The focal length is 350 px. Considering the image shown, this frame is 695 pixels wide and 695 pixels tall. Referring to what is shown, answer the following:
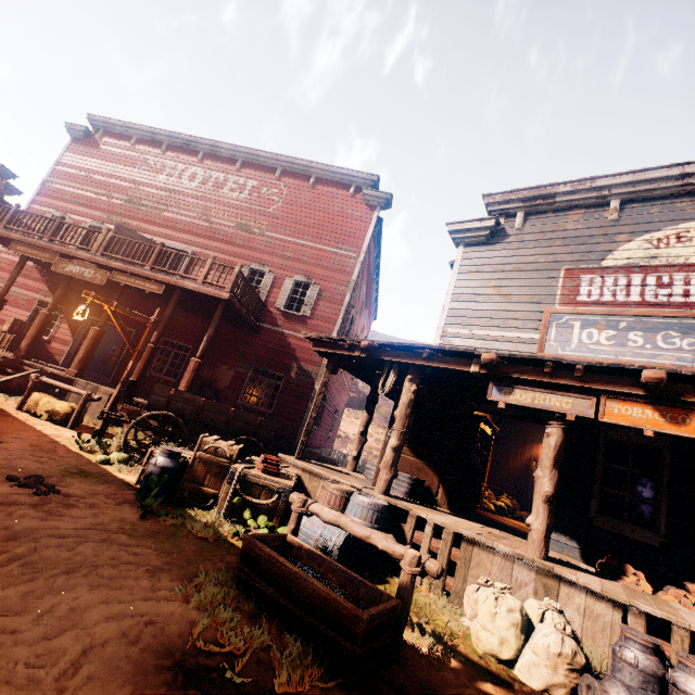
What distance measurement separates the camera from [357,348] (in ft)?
24.1

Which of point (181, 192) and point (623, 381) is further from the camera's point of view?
point (181, 192)

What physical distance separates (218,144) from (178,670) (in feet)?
62.0

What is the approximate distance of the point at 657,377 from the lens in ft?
14.1

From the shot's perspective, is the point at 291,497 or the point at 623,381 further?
the point at 623,381

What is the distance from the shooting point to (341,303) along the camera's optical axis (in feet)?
45.9

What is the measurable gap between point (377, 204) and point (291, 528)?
1399 centimetres

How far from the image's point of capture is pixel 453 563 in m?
5.34

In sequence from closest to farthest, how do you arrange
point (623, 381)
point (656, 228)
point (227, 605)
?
1. point (227, 605)
2. point (623, 381)
3. point (656, 228)

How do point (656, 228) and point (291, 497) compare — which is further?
point (656, 228)

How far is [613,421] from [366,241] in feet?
38.6

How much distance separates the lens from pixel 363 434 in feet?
31.0

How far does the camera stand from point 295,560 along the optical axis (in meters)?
3.78

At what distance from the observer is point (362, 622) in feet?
8.68

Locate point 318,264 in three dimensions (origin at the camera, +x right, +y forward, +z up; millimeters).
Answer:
(-1207, 14570, 3483)

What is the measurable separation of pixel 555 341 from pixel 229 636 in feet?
18.1

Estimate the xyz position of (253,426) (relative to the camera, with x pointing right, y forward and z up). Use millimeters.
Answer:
(-2134, 7895, -1789)

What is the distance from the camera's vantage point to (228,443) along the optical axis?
565 centimetres

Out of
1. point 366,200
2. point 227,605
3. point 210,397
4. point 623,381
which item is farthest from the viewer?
point 366,200

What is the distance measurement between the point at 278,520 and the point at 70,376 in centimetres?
939

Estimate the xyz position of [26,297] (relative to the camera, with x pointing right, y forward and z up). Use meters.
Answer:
(-13.82, 14.97, 2.18)

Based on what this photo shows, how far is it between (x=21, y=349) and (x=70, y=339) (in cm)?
322

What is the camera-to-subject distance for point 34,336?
11312 mm
